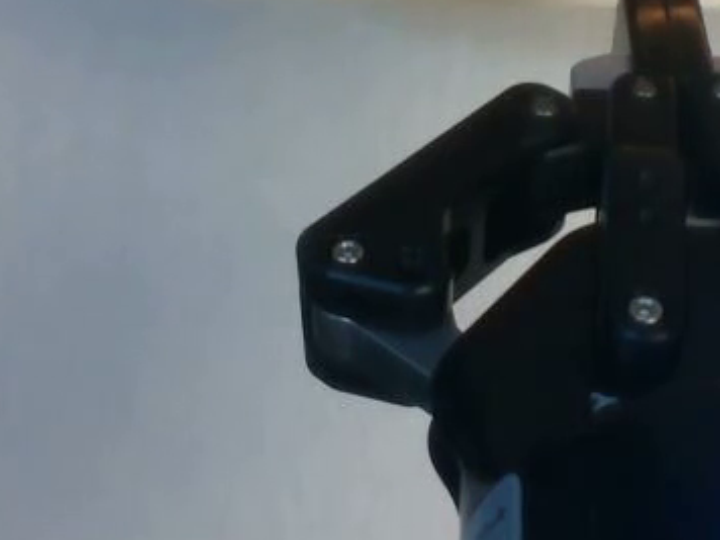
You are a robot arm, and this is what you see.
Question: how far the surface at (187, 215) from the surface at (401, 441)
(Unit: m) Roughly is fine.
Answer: 0.13

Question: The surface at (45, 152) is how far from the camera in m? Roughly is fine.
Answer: 0.49

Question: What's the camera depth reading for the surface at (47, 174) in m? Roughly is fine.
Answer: 0.49

